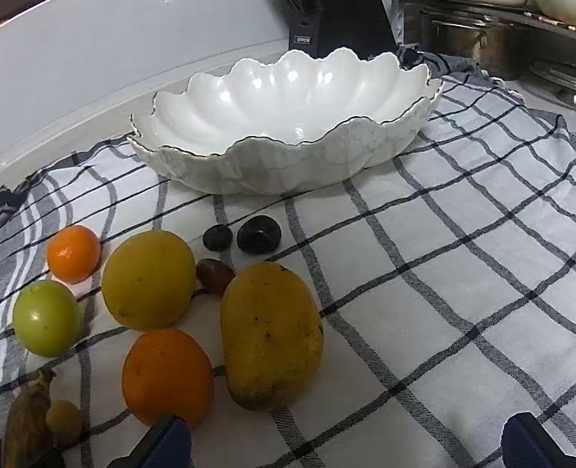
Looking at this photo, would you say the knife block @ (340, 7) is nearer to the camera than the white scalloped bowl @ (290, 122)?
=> no
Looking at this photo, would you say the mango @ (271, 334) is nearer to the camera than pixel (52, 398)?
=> yes
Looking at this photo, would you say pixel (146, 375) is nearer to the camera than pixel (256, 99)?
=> yes
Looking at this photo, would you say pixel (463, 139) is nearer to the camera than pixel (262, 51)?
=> yes
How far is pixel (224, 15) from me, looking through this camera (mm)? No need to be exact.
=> 534
